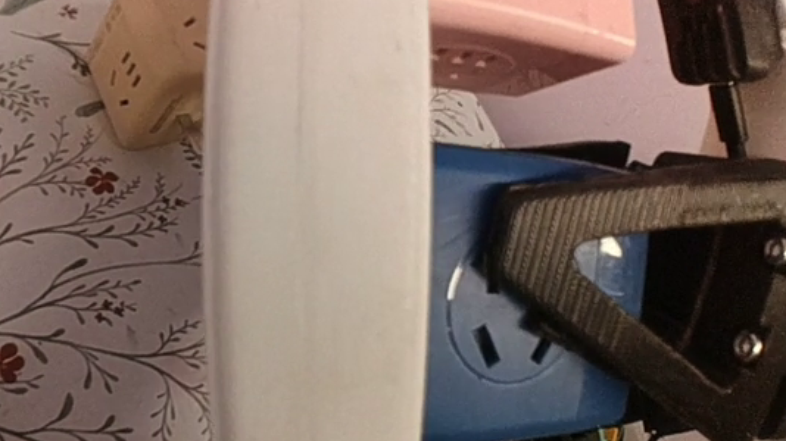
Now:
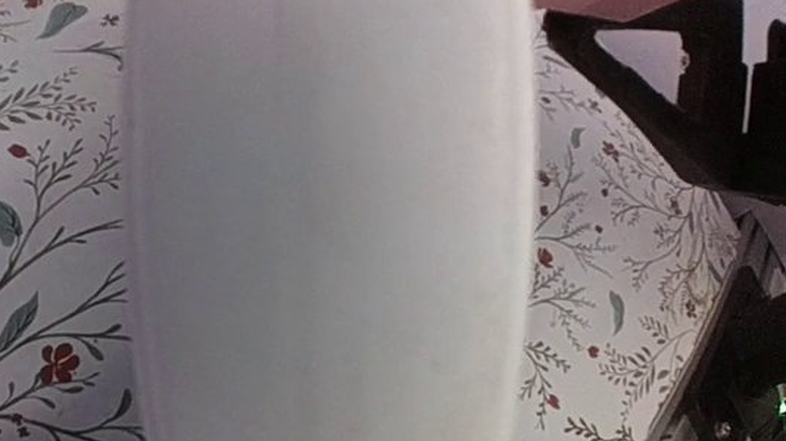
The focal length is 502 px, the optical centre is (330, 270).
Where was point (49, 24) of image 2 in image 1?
[9, 0]
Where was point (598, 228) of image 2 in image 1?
hidden
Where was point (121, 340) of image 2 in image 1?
[64, 345]
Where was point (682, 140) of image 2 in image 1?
moved
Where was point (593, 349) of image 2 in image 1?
hidden
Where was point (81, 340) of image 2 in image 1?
[26, 341]
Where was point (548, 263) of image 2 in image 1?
hidden
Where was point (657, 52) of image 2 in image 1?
[532, 129]
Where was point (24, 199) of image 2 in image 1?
out of view
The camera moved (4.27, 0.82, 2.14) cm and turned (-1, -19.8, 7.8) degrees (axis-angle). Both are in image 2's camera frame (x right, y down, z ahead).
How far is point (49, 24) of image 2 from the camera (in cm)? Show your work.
Same point in image 1: (9, 0)
Lens distortion: too large to triangulate
Depth ≈ 21.1 cm
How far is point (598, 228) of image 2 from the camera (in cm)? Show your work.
Same point in image 1: hidden, so can't triangulate
Depth ≈ 28.1 cm
